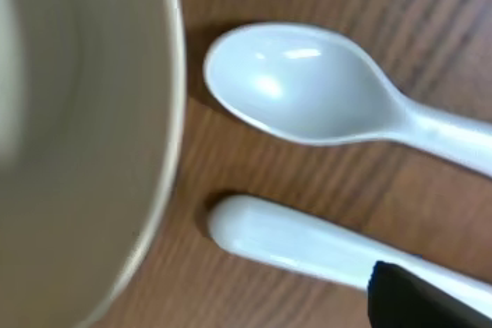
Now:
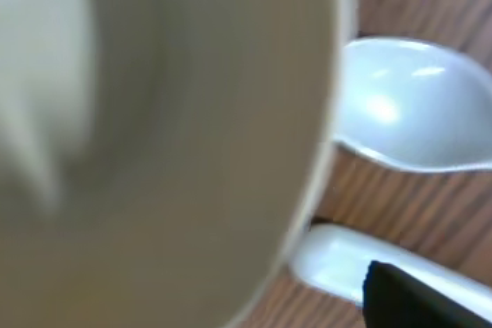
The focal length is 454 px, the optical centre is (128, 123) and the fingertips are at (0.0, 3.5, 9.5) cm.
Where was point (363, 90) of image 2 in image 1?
[257, 72]
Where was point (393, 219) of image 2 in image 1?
[301, 189]
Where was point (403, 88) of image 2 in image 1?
[290, 70]
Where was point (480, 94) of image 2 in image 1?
[361, 72]
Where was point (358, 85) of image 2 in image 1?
[250, 68]
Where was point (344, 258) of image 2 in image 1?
[258, 226]
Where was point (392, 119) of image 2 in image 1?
[283, 98]
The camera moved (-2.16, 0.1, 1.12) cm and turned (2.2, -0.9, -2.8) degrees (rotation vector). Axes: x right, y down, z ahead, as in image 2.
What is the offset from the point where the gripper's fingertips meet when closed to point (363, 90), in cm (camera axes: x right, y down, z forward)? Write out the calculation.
Same point in image 1: (257, 72)
Lens distortion: small
Without the rotation = (257, 72) rotated by (-2.2, 0.9, 2.8) degrees = (266, 96)
Shift in x = 266 − 363 = -97 px
Pixels from centre = 266 − 128 = 138 px
Depth = (focal length × move right − pixels from centre × move ahead) ÷ shift = (454 × (-2.16) − 138 × 1.12) ÷ (-97) = (-980.64 − 154.56) ÷ (-97) = -1135.2 ÷ (-97) = 11.7 cm
Right of the camera = (x − centre x) × depth ÷ focal length = (363 − 128) × 11.7 ÷ 454 = 6.1 cm
Down from the camera = (y − centre y) × depth ÷ focal length = (90 − 123) × 11.7 ÷ 454 = -0.9 cm
From the fingertips = (right, down, depth) − fingertips = (6.1, -0.9, 11.7) − (0.0, 3.5, 9.5) = (6.1, -4.4, 2.2) cm
Is that point where the fingertips would close? no
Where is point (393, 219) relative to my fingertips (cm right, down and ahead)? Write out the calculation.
Same point in image 1: (301, 189)
Lens distortion: small
Without the rotation = (301, 189) rotated by (-2.2, 0.9, 2.8) degrees = (307, 216)
Shift in x = 307 − 393 = -86 px
Pixels from centre = 307 − 128 = 179 px
Depth = (focal length × move right − pixels from centre × move ahead) ÷ shift = (454 × (-2.16) − 179 × 1.12) ÷ (-86) = (-980.64 − 200.48) ÷ (-86) = -1181.12 ÷ (-86) = 13.7 cm
Right of the camera = (x − centre x) × depth ÷ focal length = (393 − 128) × 13.7 ÷ 454 = 8.0 cm
Down from the camera = (y − centre y) × depth ÷ focal length = (219 − 123) × 13.7 ÷ 454 = 2.9 cm
From the fingertips = (right, down, depth) − fingertips = (8.0, 2.9, 13.7) − (0.0, 3.5, 9.5) = (8.0, -0.6, 4.2) cm
Is that point where the fingertips would close? no
